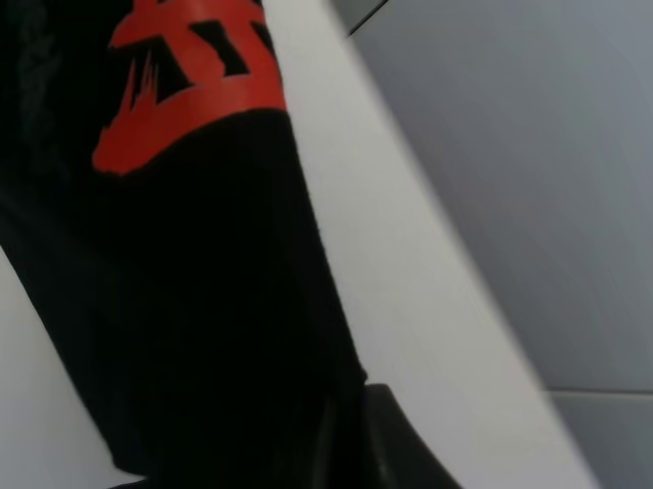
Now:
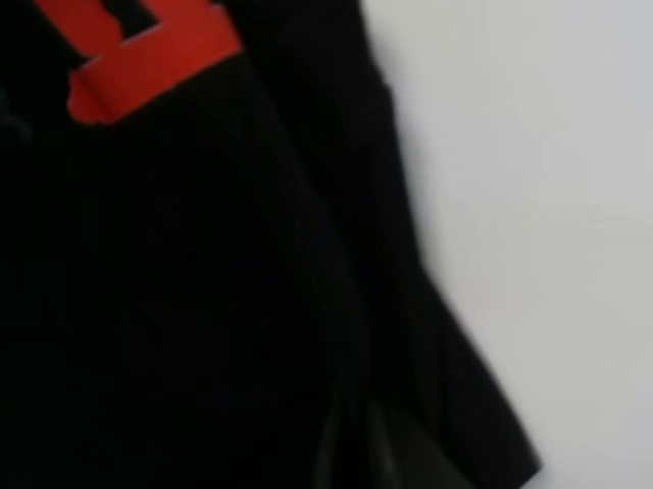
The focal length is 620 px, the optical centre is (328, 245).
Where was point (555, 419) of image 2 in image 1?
out of view
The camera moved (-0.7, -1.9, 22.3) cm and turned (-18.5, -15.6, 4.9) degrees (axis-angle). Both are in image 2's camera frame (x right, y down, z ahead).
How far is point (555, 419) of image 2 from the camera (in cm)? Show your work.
Match in image 1: out of view, so can't triangulate
Depth ≈ 16.9 cm
